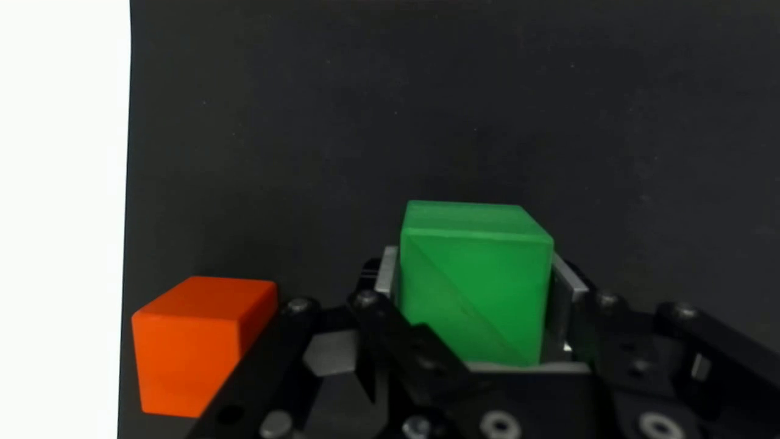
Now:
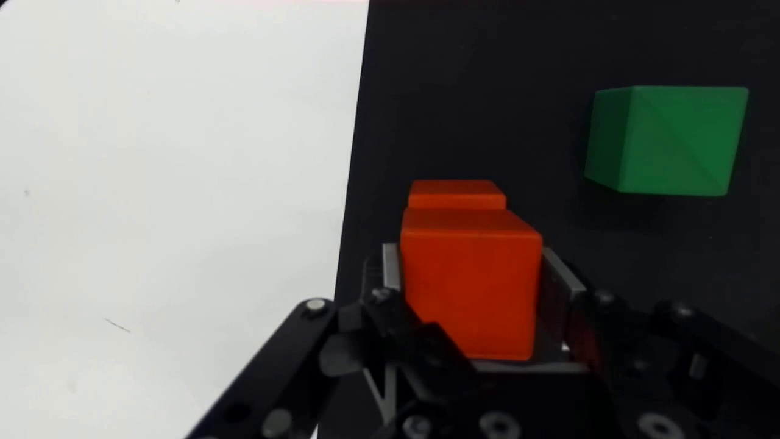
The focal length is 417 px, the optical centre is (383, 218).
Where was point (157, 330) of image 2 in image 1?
out of view
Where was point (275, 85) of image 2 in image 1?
[36, 158]
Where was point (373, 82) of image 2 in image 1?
[142, 162]
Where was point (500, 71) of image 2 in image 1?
[279, 160]
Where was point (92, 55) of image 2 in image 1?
out of view
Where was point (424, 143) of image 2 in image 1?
[202, 233]
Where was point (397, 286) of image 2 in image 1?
on the gripper
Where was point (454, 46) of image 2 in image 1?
[227, 129]
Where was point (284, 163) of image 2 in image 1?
[53, 244]
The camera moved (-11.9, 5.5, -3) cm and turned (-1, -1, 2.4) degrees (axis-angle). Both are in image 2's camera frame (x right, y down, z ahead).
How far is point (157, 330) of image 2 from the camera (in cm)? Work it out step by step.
Same point in image 1: out of view, so can't triangulate
Depth by eye: about 31.4 cm
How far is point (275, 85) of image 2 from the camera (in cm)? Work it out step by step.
Same point in image 1: (36, 158)
Lens distortion: small
Corrected for the turn = (36, 158) rotated by (1, 1, -2.4) degrees = (45, 166)
Disparity in x = 45 - 275 = -230 px
Pixels from centre = 45 - 383 = -338 px
Depth = (focal length * move right - pixels from centre * move ahead) / disparity = (417 * (-11.9) - (-338) * (-3)) / (-230) = (-4962.3 - 1014) / (-230) = -5976.3 / (-230) = 26.0 cm
